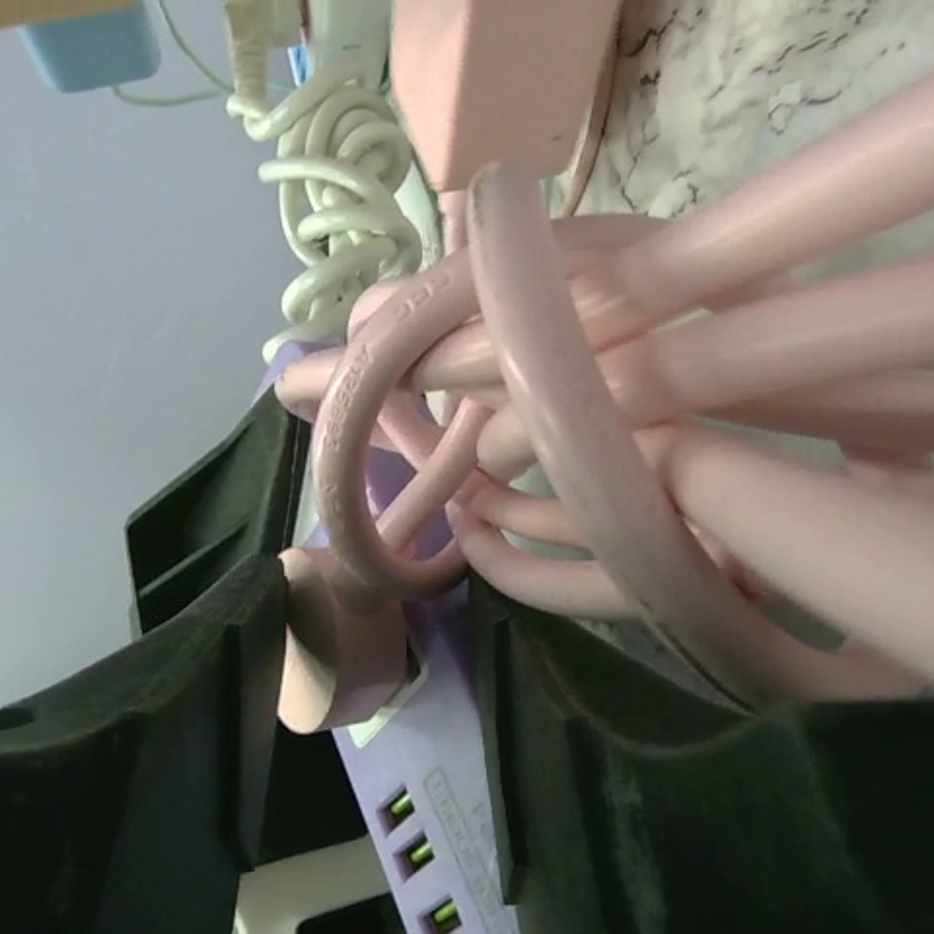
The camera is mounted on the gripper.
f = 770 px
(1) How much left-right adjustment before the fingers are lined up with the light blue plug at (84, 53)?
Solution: Should be 10.2 cm to the left.
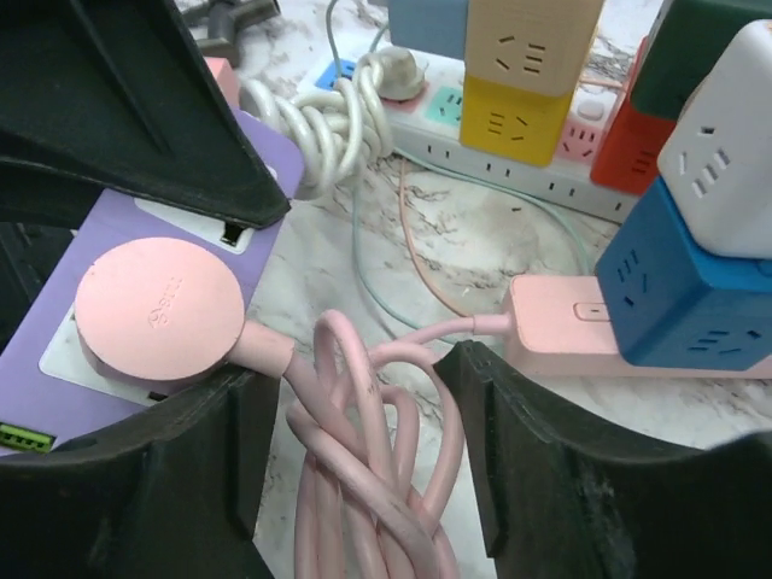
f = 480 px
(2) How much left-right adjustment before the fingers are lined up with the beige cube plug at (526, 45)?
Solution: Should be 7.4 cm to the right.
